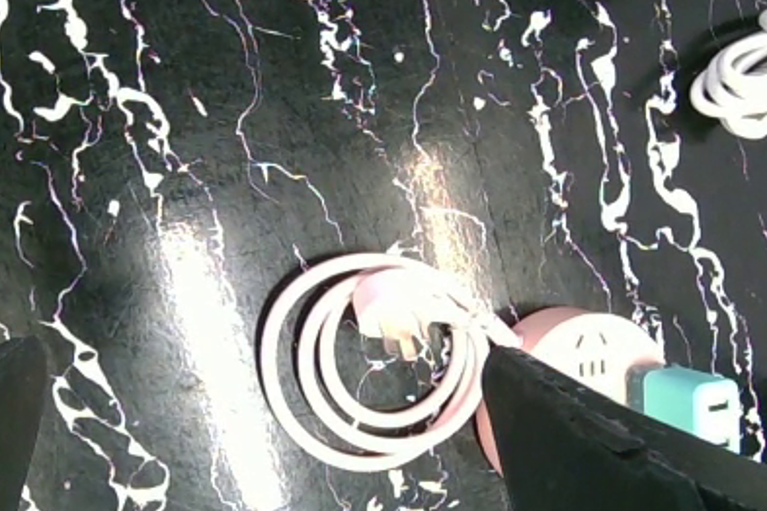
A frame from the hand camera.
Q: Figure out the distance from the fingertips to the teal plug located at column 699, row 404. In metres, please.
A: 0.277 metres.
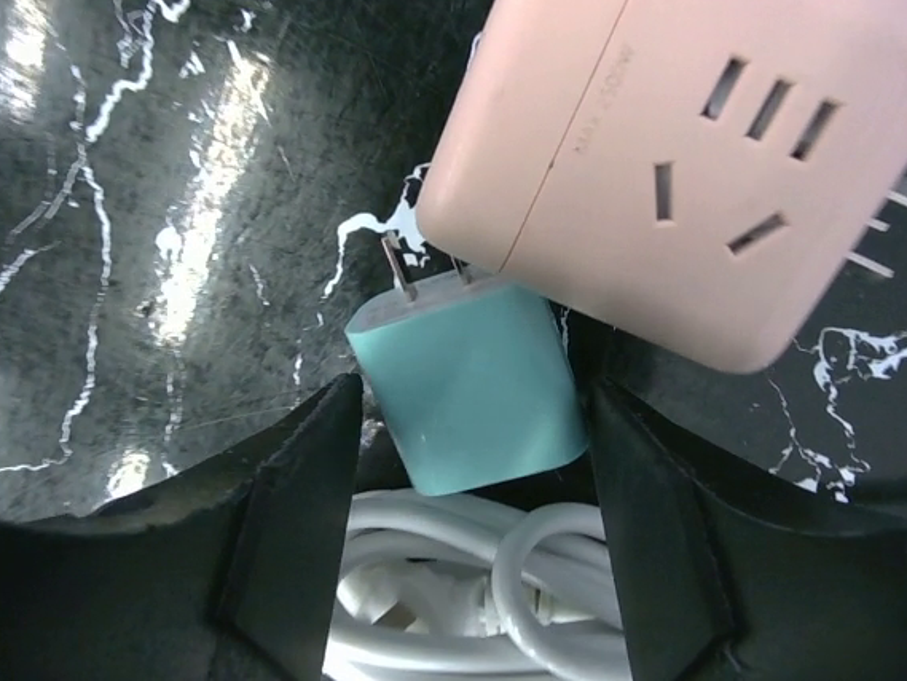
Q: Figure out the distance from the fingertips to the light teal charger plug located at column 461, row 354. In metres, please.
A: 0.025 metres.
